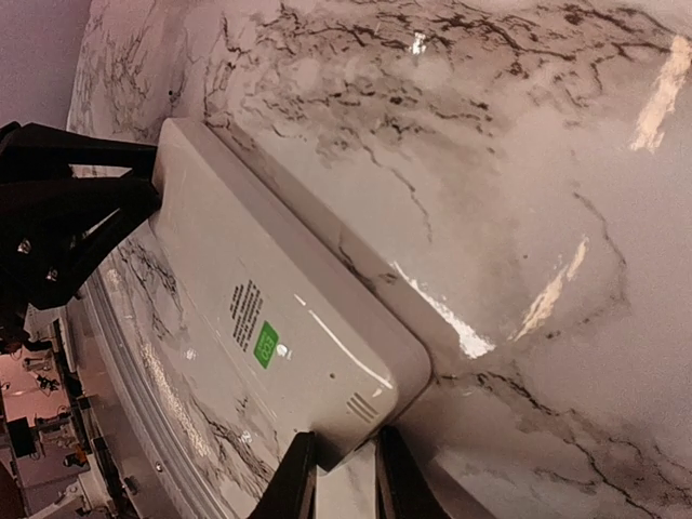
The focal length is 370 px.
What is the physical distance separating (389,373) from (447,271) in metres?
0.025

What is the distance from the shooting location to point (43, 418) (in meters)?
2.284

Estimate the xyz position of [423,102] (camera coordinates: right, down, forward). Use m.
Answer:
(0.019, -0.035, 0.077)

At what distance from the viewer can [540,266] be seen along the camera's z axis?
6.5 cm

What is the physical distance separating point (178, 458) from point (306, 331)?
0.226m

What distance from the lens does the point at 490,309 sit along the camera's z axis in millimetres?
73

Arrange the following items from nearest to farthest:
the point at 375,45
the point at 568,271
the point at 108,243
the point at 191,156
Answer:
the point at 568,271 < the point at 375,45 < the point at 191,156 < the point at 108,243

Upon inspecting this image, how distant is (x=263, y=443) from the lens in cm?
14.1

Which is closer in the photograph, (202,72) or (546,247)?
(546,247)

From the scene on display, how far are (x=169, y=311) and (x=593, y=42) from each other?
213 millimetres

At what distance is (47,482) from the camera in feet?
6.774

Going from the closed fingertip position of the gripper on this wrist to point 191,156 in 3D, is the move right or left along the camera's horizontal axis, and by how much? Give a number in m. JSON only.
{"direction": "left", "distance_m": 0.052}

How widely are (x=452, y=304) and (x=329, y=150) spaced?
0.052 m

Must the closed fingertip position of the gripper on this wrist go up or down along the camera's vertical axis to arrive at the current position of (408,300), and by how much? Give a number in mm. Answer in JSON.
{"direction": "up", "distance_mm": 41}

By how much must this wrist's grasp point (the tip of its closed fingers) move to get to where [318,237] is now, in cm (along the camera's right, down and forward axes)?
(-0.8, -5.7, 1.1)

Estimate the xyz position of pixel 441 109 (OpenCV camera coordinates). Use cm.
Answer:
(2.3, -3.2, 7.5)

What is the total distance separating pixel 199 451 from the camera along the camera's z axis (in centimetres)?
19.9

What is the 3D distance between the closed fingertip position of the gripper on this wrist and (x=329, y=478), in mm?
34

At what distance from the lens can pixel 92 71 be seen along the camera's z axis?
1.091 feet

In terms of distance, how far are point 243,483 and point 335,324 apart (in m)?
0.139

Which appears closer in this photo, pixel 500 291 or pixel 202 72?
pixel 500 291

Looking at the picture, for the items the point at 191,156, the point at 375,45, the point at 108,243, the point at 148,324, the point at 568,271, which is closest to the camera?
the point at 568,271

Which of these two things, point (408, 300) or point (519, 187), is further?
point (408, 300)

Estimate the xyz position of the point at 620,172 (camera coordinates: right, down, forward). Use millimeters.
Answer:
(50, -15, 52)

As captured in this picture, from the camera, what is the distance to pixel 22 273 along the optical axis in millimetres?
121

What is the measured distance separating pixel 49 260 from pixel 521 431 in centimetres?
18.2

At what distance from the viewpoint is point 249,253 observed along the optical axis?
0.326 feet
